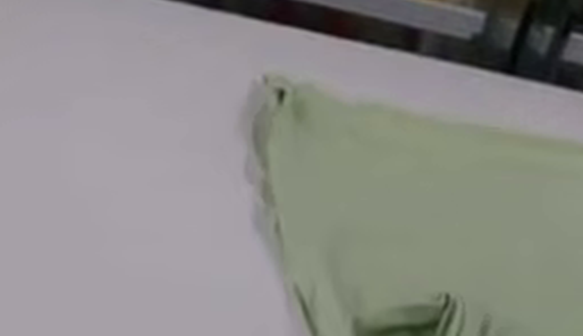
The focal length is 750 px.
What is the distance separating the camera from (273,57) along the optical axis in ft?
1.635

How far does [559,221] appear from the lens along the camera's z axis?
1.232 feet

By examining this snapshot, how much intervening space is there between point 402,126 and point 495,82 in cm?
16.5

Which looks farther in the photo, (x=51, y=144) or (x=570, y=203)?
(x=570, y=203)

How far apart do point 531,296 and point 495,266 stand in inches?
0.89

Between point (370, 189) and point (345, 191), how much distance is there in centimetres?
1.5

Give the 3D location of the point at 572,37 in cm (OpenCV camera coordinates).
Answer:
(39.7, -18.3, 105.4)

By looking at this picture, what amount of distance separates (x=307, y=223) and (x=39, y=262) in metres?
0.114

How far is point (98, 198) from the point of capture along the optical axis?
0.315 meters

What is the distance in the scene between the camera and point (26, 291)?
0.258 m

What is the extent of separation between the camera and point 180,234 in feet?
1.002

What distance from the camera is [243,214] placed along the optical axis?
12.95 inches

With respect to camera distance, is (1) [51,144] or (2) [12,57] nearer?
(1) [51,144]

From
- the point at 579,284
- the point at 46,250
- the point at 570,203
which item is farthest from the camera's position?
the point at 570,203

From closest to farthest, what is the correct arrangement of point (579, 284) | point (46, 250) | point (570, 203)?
point (46, 250)
point (579, 284)
point (570, 203)

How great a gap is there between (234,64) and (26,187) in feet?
0.629

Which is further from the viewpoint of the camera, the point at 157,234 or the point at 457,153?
the point at 457,153

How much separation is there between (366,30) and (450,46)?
0.446 feet

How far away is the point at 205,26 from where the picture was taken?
517 mm

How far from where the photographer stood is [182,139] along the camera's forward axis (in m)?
0.376

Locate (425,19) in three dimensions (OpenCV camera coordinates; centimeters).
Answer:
(18.2, -19.7, 102.6)

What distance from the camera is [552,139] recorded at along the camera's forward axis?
458mm

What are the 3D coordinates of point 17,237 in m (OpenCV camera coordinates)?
(-0.100, 0.026, 0.283)
